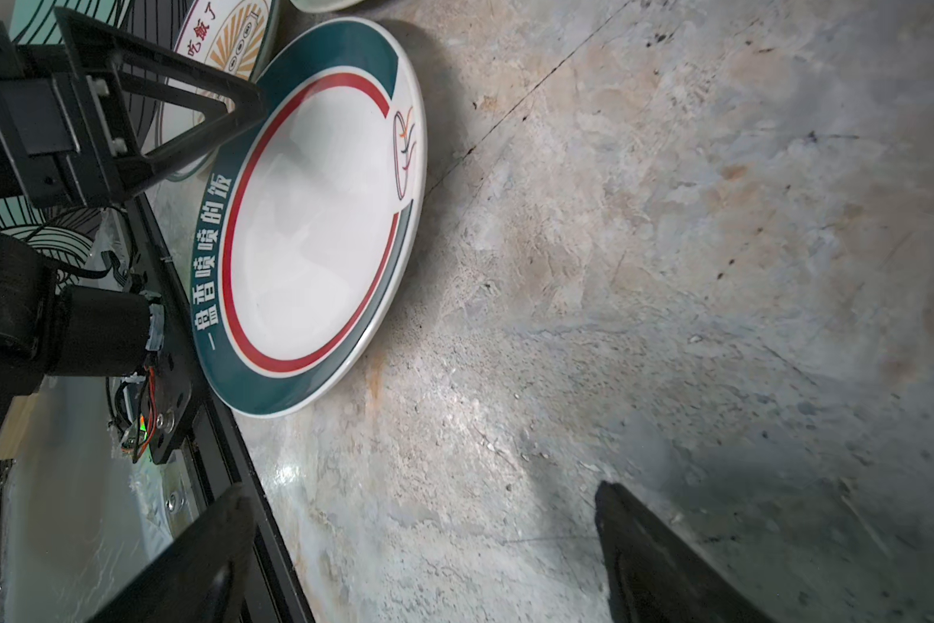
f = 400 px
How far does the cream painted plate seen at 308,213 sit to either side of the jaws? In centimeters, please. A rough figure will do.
Left: 6 centimeters.

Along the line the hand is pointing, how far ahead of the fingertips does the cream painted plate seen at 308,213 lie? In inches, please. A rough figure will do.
About 6 inches.

